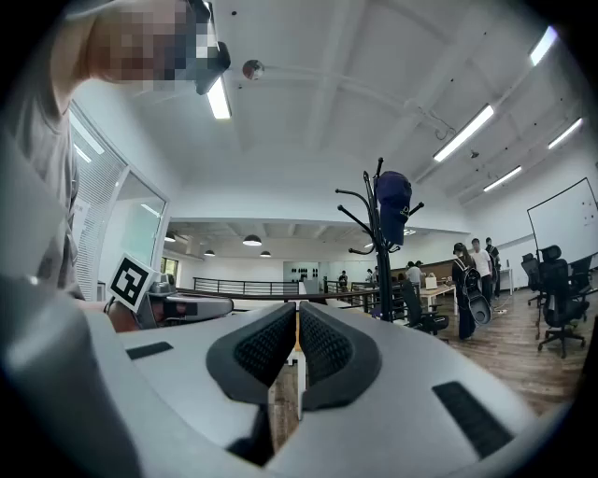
Find the depth of the point at [190, 172].
The range from the camera to the point at [190, 172] is 2.31 metres.

Find the depth of the point at [338, 249].
The range from the camera to the point at [338, 249] is 6.27 metres.

Find the depth of the point at [414, 139].
The range from the camera to the point at [414, 139] is 1.97 metres.

Find the depth of the point at [290, 142].
The range from the camera to the point at [290, 142] is 2.38 metres.

